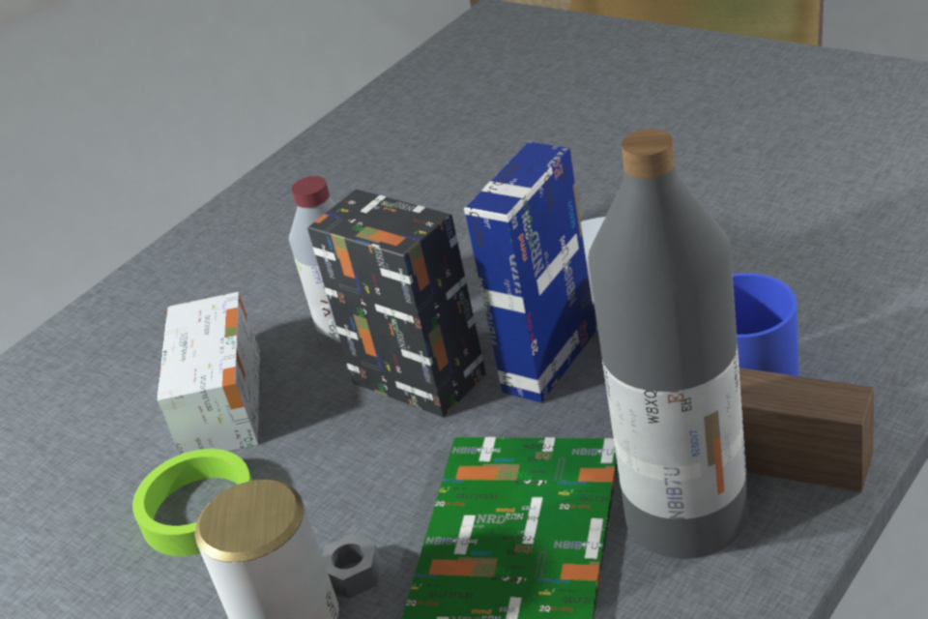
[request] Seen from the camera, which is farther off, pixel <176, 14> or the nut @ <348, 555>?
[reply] pixel <176, 14>
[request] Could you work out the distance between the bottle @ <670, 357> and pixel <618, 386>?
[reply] 5.1cm
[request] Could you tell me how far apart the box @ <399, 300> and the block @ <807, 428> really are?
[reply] 32.1cm
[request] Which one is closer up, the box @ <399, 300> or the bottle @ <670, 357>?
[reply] the bottle
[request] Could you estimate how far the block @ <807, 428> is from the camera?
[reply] 93.2cm
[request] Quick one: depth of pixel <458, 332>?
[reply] 107.8cm
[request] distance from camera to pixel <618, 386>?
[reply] 85.8cm
